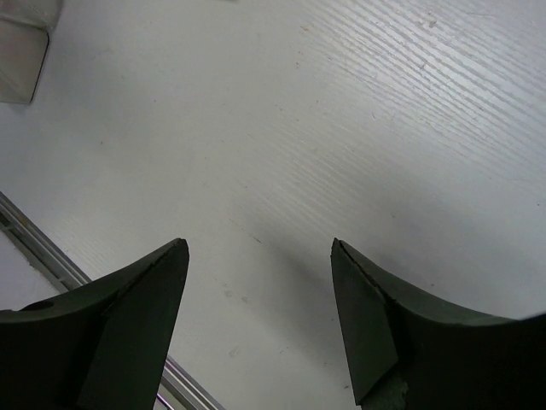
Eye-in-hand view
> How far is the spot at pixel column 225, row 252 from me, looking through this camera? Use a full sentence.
The photo places the spot at pixel column 225, row 252 at a depth of 26.9 cm.
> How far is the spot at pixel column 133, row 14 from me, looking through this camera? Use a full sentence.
The photo places the spot at pixel column 133, row 14 at a depth of 26.3 cm.
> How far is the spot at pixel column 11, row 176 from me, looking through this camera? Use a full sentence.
The photo places the spot at pixel column 11, row 176 at a depth of 36.2 cm.
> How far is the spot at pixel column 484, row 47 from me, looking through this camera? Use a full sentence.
The photo places the spot at pixel column 484, row 47 at a depth of 18.0 cm.
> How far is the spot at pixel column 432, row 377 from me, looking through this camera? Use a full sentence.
The photo places the spot at pixel column 432, row 377 at a depth of 6.1 cm.
